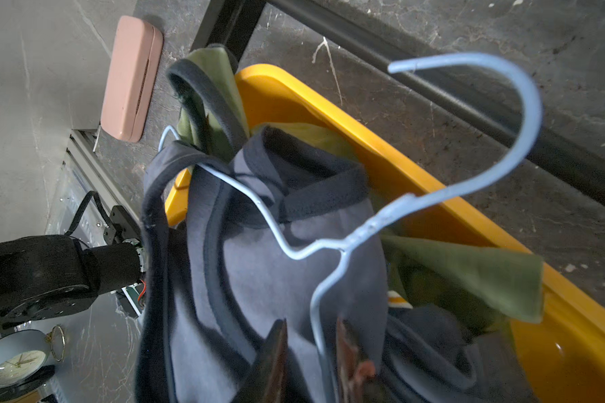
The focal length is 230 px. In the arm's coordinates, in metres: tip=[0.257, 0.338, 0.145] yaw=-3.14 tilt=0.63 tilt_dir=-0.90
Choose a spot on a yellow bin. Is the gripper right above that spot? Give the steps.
Yellow bin: at (584, 358)
Going straight down, the gripper lands at: (315, 329)
Error right in the picture ≈ 0.136 m
Error up in the picture ≈ -0.040 m
Picture right, in the arm's axes = (cos(yaw), sin(yaw)) = (cos(-3.14), sin(-3.14)) = (-1.000, -0.002)
Picture up, in the arm's axes = (-sin(yaw), cos(yaw)) = (0.002, -1.000)
Move = error right × picture right + error up × picture up = 0.136 × (-1.000, -0.002) + (-0.040) × (0.002, -1.000) = (-0.136, 0.040) m
New position = tip + move = (0.257, 0.338) + (-0.136, 0.040) = (0.121, 0.378) m
Distance to move = √((-0.136)² + 0.040²) = 0.142 m
Lined up (within 0.02 m)? 0.142 ≥ 0.02, so no
